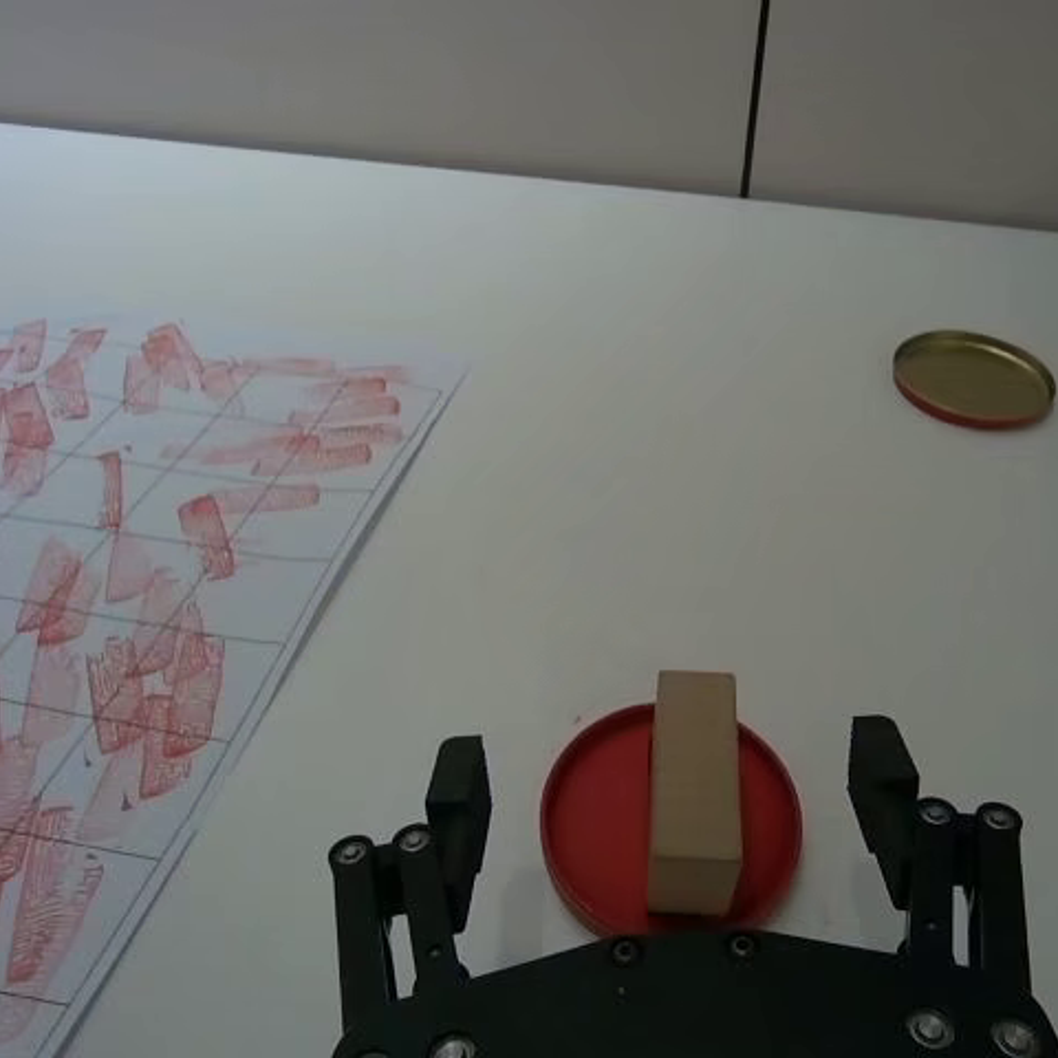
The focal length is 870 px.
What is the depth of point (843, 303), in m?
0.400
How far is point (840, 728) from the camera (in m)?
0.239
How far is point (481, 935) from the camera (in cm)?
19.7
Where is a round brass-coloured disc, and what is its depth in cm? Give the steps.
Position in the image: (973, 380)
Edge pixels: (894, 368), (1053, 391)
Span in pixels = sqrt((1053 - 894)^2 + (391 - 368)^2) = 161 px
Real span ≈ 6.3 cm
Depth = focal length * real span / span in pixels = 870 * 6.3 / 161 = 34.0 cm
